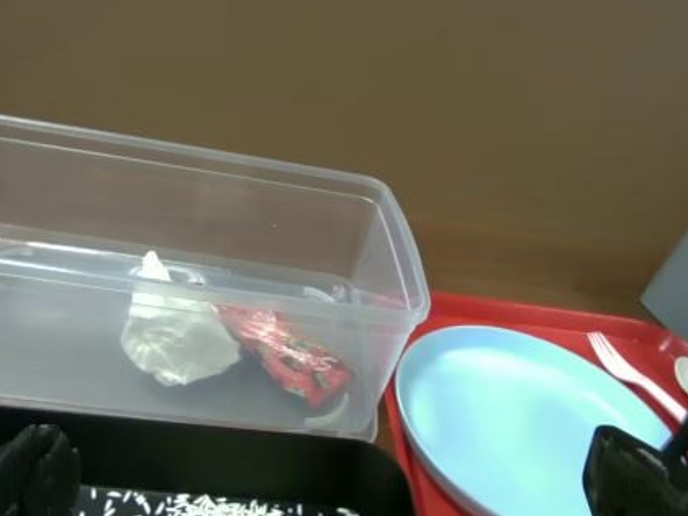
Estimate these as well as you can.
Work out how far the white fork at [626, 371] is from the camera's viewpoint.
[A] 27 cm
[B] 43 cm
[C] 113 cm
[D] 70 cm

[B]

Which is the far one, the spot at [262, 334] or the spot at [669, 490]?
[A] the spot at [262, 334]
[B] the spot at [669, 490]

[A]

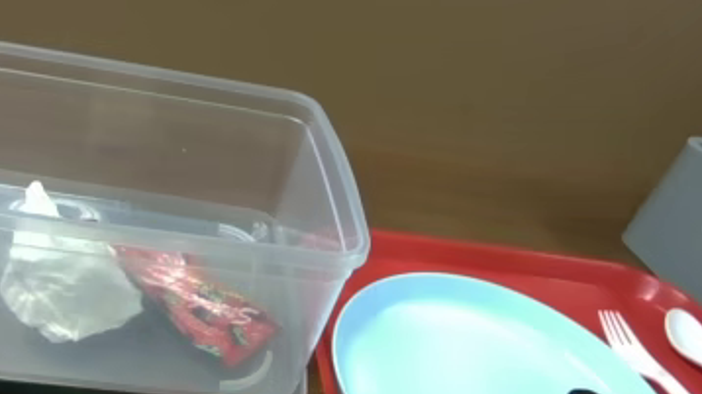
Work out how far the crumpled white tissue at [57, 285] is from the camera's viewpoint.
[A] 13 cm
[B] 47 cm
[C] 7 cm
[D] 25 cm

[D]

Which is the far one, the spot at [593, 4] or the red printed wrapper at [199, 308]?
[A] the spot at [593, 4]
[B] the red printed wrapper at [199, 308]

[A]

